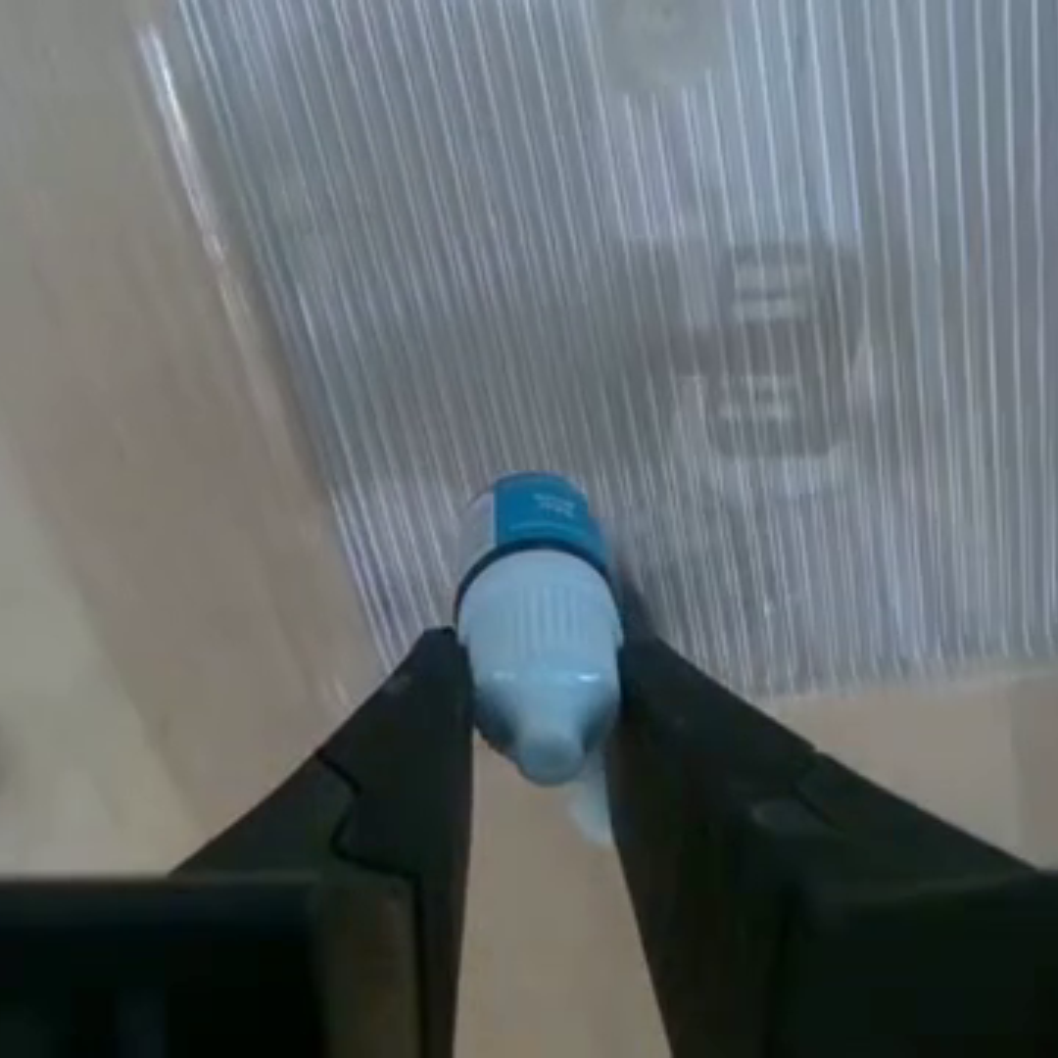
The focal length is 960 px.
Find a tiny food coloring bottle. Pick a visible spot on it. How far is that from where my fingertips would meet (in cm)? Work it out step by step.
Where the fingertips would meet: at (536, 691), depth ~ 10.9 cm
Tiny food coloring bottle: at (533, 601), depth ~ 9.7 cm
Ahead = object depth - fingertip depth = 9.7 - 10.9 = -1.2 cm
Right of the fingertips ~ -0.1 cm
Down from the fingertips ~ -1.1 cm
Straight-line distance = sqrt(ahead**2 + right**2 + down**2) = sqrt((-1.2)**2 + (-0.1)**2 + (-1.1)**2) = 1.6 cm
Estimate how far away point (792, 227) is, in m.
0.128
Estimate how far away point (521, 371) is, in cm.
13.7
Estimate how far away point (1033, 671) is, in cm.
15.3
